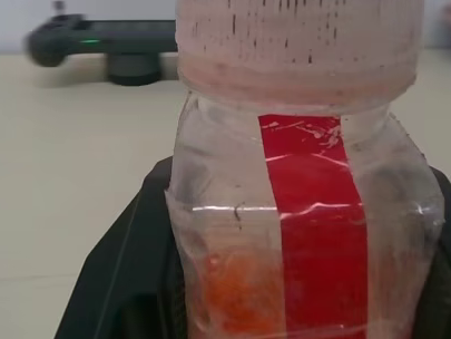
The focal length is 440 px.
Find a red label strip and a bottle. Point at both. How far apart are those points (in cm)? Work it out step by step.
Red label strip: pixel (324, 226), depth ≈ 5.7 cm
Bottle: pixel (304, 199), depth ≈ 5.9 cm
Gap in the image plane ≈ 0.4 cm
Depth gap = 5.9 − 5.7 = 0.2 cm
Total distance = √(gap in the image plane² + depth gap²) = √(0.4² + 0.2²) = 0.4 cm
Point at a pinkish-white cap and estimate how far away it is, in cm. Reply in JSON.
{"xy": [296, 28], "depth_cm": 5.8}
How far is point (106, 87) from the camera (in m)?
0.47
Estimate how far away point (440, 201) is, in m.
0.07
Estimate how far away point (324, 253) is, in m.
0.06
